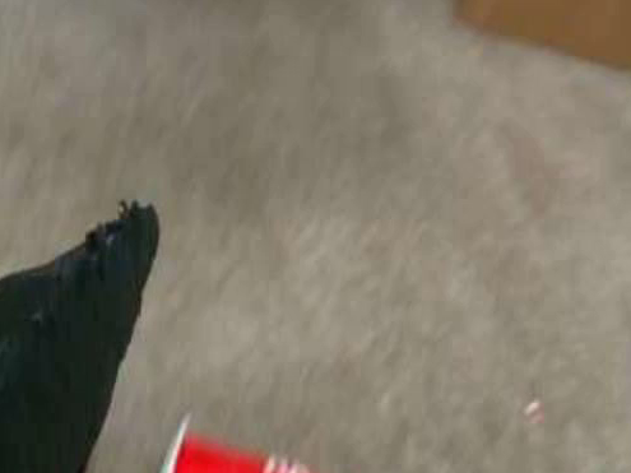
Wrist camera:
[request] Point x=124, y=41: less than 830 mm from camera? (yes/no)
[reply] yes
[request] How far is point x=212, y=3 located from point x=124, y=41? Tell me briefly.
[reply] Around 68 mm, point to point.
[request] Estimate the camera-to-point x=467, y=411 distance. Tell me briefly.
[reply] 321 mm.
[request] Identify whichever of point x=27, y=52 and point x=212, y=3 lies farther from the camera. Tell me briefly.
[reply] Point x=212, y=3 is further away.
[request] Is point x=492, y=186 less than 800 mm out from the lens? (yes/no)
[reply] yes
